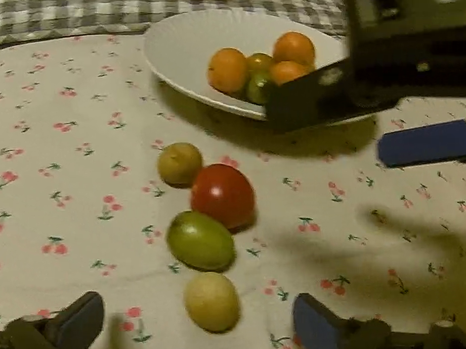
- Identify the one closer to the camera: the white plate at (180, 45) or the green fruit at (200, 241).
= green fruit
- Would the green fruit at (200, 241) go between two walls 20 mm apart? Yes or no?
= No.
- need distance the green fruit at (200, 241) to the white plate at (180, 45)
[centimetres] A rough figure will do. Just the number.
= 22
